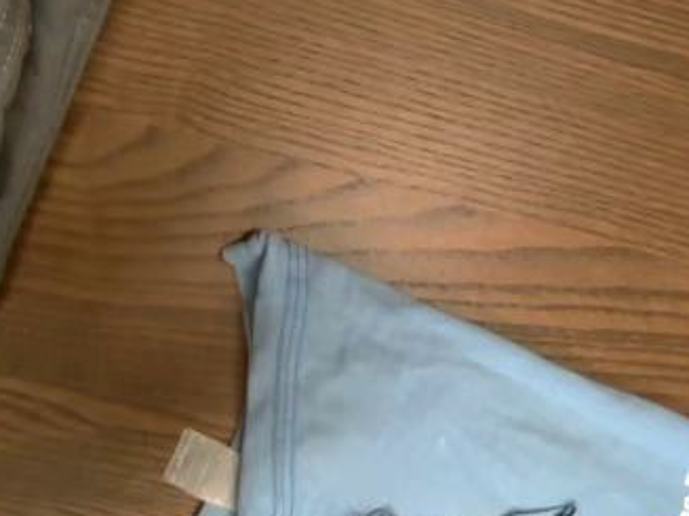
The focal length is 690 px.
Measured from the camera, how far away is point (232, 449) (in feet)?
1.00

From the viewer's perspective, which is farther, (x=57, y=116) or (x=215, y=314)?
(x=215, y=314)

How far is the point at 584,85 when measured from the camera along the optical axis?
32.7 centimetres

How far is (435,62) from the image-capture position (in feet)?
1.03

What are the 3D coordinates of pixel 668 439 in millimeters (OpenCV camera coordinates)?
(157, 88, 333)

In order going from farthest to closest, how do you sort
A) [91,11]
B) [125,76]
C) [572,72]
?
[572,72] → [125,76] → [91,11]

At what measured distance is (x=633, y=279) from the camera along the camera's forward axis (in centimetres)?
33.4

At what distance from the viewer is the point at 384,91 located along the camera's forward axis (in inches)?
12.29

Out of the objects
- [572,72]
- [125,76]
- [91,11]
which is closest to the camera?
[91,11]

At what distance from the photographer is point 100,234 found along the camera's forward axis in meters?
0.29

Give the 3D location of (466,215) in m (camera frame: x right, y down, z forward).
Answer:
(0.056, -0.019, 0.320)

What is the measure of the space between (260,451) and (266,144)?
0.452 ft

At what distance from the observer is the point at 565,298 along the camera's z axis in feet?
1.08

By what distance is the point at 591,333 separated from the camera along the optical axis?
332 millimetres

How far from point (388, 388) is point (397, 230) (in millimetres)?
72

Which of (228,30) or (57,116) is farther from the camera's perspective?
(228,30)

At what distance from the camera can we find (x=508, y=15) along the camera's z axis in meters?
0.32

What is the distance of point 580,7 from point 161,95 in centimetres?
19.4

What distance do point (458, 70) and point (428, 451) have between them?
0.575ft

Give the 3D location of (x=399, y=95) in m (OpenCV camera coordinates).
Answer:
(0.024, -0.072, 0.313)

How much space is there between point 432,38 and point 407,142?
47 mm

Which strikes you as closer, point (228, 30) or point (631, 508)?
point (228, 30)

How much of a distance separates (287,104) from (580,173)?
140 mm
